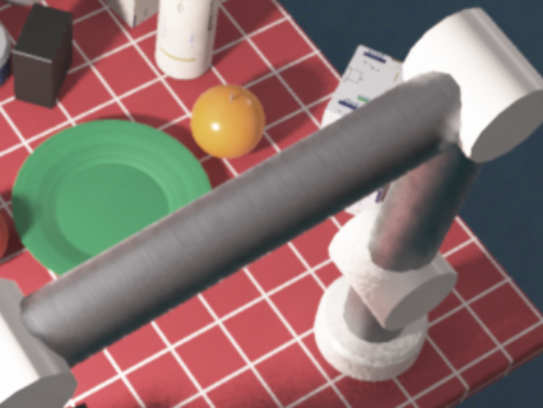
- distance from the plate at (99, 188) to pixel (0, 229): 0.12 m
- pixel (284, 119) range from camera: 1.45 m
- sensor-to-pixel (0, 229) distance: 1.30 m
- pixel (452, 247) distance from viewpoint: 1.39 m
- pixel (446, 140)–the box at (43, 55) distance: 0.47 m
- the plate at (99, 188)/pixel (446, 140) closer to camera: pixel (446, 140)
- depth order pixel (375, 287) vs pixel (119, 131) - farther: pixel (119, 131)
